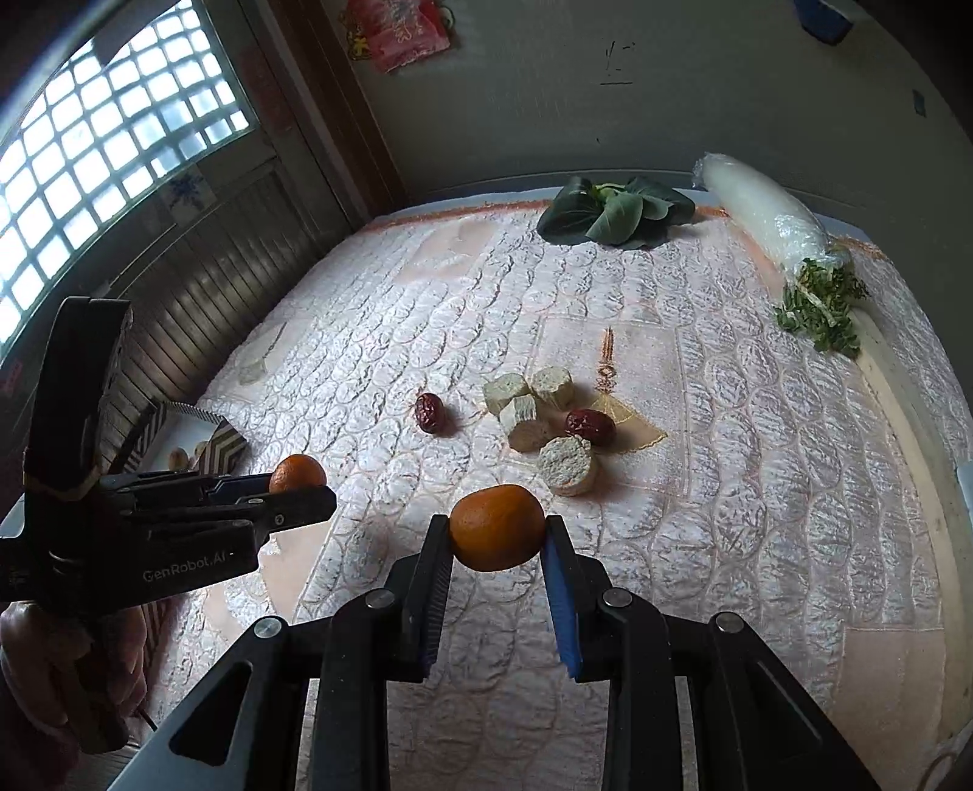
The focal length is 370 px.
Could you tell me the width of the orange at pixel (x=498, y=531)? -> 3.0 centimetres
